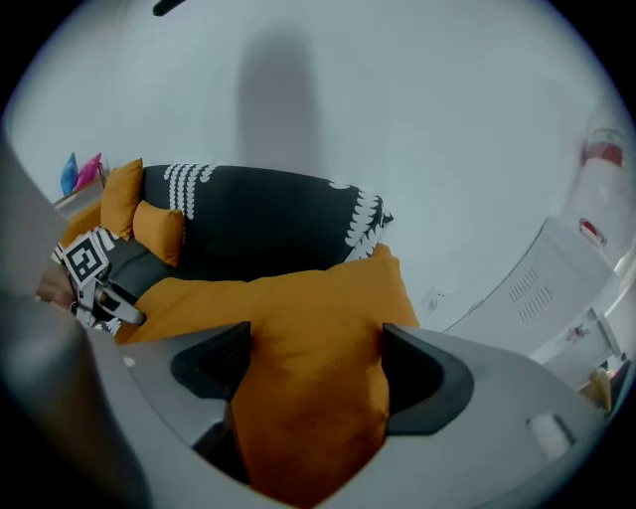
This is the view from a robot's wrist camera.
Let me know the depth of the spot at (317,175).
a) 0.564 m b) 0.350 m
b
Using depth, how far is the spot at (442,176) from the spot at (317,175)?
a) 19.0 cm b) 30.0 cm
b
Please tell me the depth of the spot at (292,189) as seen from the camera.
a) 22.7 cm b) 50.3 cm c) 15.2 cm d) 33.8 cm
d
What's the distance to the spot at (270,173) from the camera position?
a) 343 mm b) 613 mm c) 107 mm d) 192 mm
a
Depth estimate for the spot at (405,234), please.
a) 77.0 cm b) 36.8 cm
b
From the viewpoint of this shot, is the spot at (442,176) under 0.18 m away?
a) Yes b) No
b
